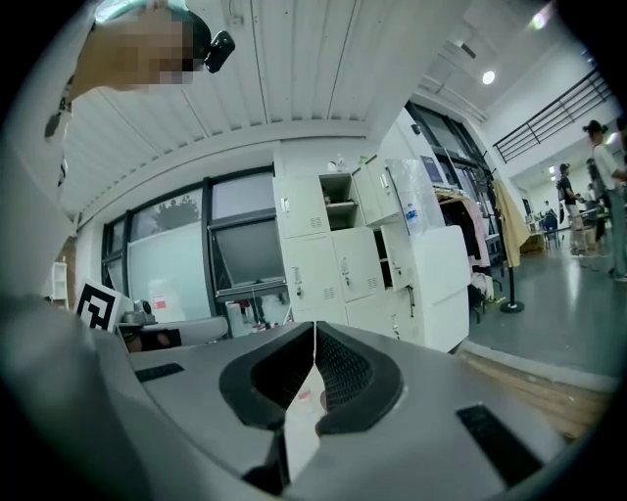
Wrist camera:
quick check: the spot at pixel (x=221, y=148) or the open doors at (x=377, y=191) closer to cam? open doors at (x=377, y=191)
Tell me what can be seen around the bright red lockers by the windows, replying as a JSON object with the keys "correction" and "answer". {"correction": "The lockers are pale, off-white, not bright red.", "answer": "Dark-framed windows are to their left, and hanging clothes are to their right."}
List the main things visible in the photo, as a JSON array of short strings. ["gripper fingers", "thin pale item in the gripper", "lockers", "windows", "black-and-white square marker", "hanging clothes", "people", "black railing", "ceiling lights", "grey floor"]
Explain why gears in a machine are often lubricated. Lubrication reduces friction and wear between the gear teeth and helps carry away heat.
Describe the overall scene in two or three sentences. This is a wide, fisheye view of an indoor room with a white ribbed ceiling, dark-framed windows and a block of pale lockers. A gripper with dark, textured fingers holds a thin, pale item in the foreground. On the right, clothes hang near a more open area with a grey floor, where several people are standing.
Does the gap between the lens and the spot at pixel (x=378, y=285) exceed 2 meters? (Y/N) N
